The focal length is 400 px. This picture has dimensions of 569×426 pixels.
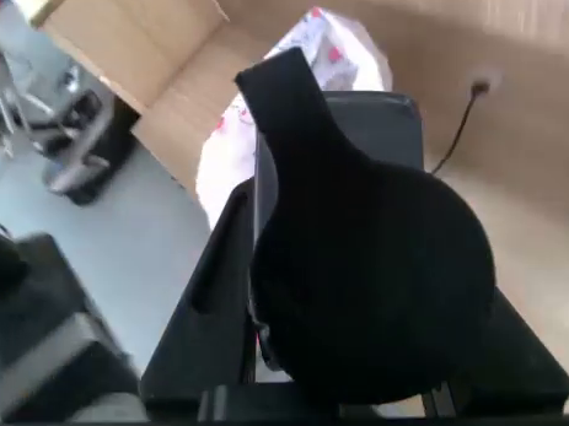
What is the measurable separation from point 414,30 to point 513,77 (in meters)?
0.187

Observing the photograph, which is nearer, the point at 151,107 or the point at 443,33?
the point at 443,33

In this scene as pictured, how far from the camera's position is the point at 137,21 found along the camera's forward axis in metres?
0.797

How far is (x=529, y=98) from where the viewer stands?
0.540m

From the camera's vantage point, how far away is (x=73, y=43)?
76.5 centimetres

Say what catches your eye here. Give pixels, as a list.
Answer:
- dark bottle (369,258)

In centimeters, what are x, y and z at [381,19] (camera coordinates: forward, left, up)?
(70.0, -17.0, 34.1)

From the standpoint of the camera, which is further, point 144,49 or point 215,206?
point 144,49

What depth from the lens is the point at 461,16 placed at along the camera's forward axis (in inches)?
23.69

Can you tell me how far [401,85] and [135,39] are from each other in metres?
0.543

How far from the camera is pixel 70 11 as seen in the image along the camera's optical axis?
28.77 inches

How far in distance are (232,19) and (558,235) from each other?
0.749 metres

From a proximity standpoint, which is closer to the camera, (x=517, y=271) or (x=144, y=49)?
(x=517, y=271)

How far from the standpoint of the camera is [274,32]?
82.4 centimetres

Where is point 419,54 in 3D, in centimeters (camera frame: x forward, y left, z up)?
(65.2, -22.1, 25.9)

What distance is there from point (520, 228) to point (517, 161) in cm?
9.5

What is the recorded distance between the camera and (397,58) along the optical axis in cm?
66.9

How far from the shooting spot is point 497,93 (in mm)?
564
